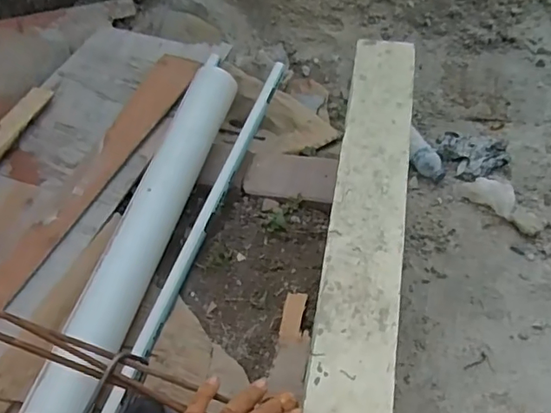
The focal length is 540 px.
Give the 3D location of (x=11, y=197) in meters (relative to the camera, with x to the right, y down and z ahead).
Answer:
(-0.489, -0.017, 1.040)

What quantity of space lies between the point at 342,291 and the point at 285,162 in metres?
0.485

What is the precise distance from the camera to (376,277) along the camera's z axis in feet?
2.096

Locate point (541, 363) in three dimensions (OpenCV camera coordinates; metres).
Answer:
(0.490, 0.290, 0.964)

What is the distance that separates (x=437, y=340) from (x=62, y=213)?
0.734 m

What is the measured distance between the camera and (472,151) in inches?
47.95

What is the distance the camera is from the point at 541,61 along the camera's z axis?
1.430 meters

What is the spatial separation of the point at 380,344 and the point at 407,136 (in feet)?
0.985

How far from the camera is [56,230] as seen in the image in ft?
3.263

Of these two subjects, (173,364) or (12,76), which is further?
(12,76)

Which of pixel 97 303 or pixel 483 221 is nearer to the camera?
pixel 97 303

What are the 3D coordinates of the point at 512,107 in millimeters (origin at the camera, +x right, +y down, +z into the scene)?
(623, -262, 1385)

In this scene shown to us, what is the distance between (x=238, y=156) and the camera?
103.0 centimetres

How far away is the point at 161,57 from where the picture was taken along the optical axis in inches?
48.30

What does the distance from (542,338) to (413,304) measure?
247 mm

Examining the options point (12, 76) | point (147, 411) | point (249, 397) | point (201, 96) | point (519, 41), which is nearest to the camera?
point (249, 397)

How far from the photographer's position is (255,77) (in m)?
1.398

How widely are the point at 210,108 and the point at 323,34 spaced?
654 millimetres

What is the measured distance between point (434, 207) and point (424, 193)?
0.151ft

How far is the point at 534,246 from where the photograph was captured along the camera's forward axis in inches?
42.91

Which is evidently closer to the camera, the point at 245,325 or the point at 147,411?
the point at 147,411

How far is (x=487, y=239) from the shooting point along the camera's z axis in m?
1.112

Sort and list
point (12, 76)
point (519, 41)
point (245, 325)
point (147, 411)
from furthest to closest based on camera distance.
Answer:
point (519, 41)
point (12, 76)
point (245, 325)
point (147, 411)
